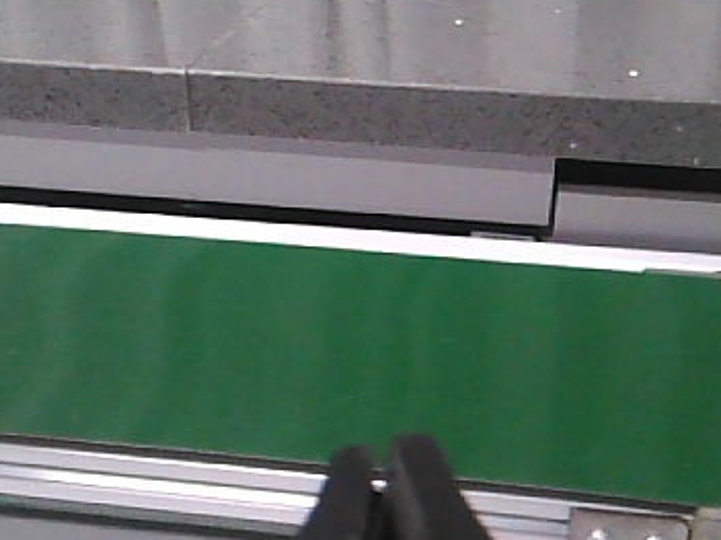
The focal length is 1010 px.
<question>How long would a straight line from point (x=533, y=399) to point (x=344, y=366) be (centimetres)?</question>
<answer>6.7</answer>
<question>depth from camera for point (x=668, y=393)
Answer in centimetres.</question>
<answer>34.8</answer>
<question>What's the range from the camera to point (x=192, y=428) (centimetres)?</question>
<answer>32.7</answer>
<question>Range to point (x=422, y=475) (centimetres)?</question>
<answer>10.3</answer>
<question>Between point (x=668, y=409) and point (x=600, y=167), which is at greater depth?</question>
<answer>point (x=600, y=167)</answer>
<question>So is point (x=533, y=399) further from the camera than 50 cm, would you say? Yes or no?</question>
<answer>no</answer>
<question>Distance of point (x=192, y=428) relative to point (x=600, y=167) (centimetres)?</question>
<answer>35.5</answer>
